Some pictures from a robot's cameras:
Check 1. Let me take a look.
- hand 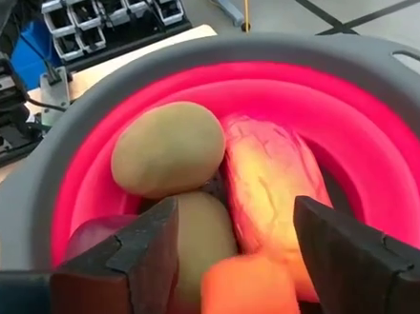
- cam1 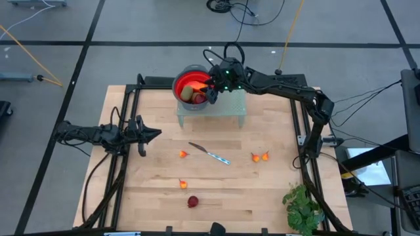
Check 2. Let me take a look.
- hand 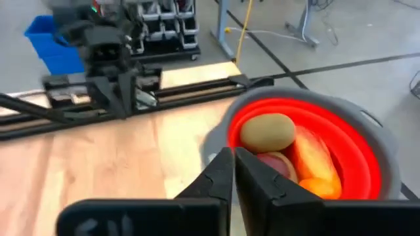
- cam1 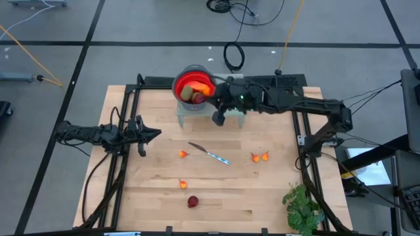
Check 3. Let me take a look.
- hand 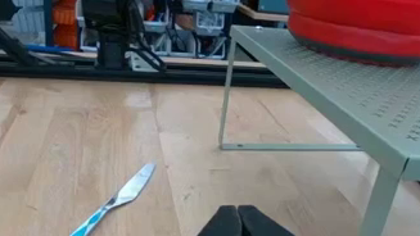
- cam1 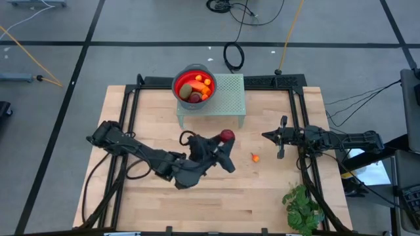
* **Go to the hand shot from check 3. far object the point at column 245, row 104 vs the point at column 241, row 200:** point at column 245, row 104
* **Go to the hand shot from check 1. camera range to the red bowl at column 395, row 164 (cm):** 15
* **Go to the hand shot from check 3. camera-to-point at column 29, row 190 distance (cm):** 39
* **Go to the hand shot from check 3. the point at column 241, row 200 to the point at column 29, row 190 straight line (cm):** 21
